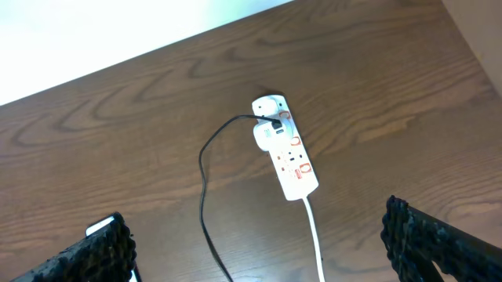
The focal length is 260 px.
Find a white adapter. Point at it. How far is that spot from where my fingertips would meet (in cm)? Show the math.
Where the fingertips would meet: pixel (248, 233), depth ≈ 9.5 cm
White adapter: pixel (278, 138), depth ≈ 45.2 cm
Ahead = object depth - fingertip depth = 45.2 - 9.5 = 35.7 cm
Right of the fingertips ≈ 5.2 cm
Down from the fingertips ≈ -3.8 cm
Distance = √(ahead² + right² + down²) = √(35.7² + 5.2² + (-3.8)²) = 36.3 cm
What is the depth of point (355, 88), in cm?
51.5
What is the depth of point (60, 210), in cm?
53.7
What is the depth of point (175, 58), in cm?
58.0
